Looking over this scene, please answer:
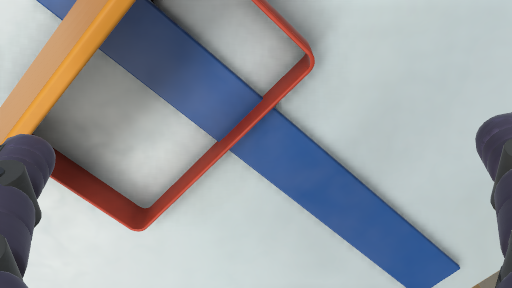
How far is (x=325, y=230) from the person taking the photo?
385 mm

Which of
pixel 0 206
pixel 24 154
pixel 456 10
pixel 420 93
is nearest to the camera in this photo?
pixel 0 206

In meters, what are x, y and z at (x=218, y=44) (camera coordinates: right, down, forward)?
(-0.026, -0.070, 0.306)

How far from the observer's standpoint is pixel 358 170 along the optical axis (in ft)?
1.165

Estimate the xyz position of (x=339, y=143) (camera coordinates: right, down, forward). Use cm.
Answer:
(6.6, 0.0, 34.3)

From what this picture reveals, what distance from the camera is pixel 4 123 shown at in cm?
20.6

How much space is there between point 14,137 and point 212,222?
0.851ft

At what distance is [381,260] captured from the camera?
39.4cm

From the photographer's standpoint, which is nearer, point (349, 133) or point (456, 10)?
point (456, 10)

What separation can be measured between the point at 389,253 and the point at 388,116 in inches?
5.25

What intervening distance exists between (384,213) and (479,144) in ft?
0.818

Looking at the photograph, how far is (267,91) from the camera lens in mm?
323

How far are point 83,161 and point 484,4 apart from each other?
1.041 feet

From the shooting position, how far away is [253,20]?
298 millimetres

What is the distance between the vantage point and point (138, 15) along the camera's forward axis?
11.43 inches

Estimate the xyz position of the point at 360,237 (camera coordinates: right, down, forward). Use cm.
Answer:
(9.1, 8.2, 38.1)

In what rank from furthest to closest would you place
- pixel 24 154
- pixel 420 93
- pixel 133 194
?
pixel 133 194 > pixel 420 93 > pixel 24 154

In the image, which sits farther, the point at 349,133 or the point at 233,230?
the point at 233,230

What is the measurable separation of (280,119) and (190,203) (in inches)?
4.36

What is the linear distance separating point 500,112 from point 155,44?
26.0 centimetres

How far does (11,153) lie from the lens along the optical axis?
0.406 feet

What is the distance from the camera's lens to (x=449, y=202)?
1.215 ft
